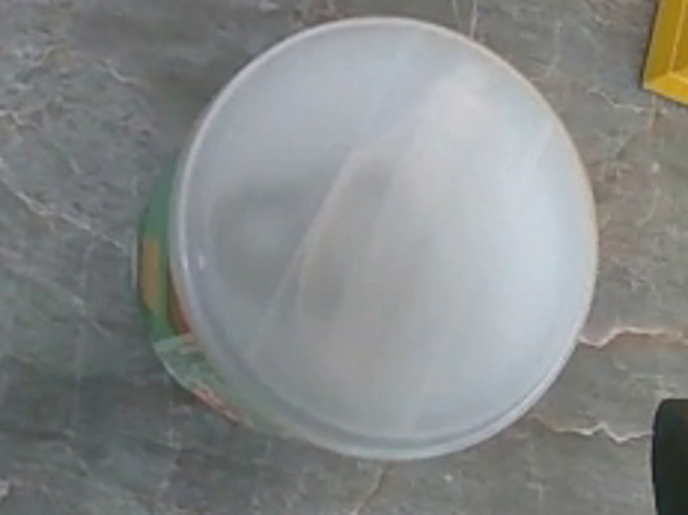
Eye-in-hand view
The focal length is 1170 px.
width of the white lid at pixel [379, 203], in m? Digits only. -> 0.067
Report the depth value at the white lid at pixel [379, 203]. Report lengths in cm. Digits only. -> 17.5
